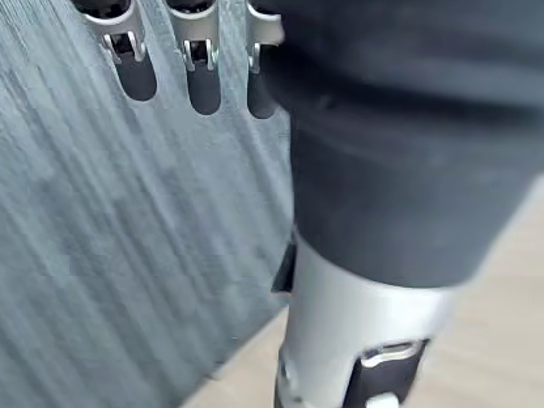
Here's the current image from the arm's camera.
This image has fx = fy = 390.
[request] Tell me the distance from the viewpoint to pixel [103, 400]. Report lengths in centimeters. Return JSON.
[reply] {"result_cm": 65.3}
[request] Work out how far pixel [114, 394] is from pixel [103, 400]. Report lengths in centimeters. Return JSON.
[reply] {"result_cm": 1.8}
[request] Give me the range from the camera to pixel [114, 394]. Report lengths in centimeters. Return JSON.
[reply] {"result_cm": 66.4}
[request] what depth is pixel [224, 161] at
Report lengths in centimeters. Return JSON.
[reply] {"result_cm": 76.9}
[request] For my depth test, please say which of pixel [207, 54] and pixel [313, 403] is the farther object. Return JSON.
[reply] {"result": "pixel [207, 54]"}
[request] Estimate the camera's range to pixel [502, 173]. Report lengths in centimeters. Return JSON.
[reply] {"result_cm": 5.0}
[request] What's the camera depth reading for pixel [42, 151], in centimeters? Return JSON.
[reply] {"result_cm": 55.9}
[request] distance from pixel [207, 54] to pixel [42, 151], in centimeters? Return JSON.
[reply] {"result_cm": 50.5}
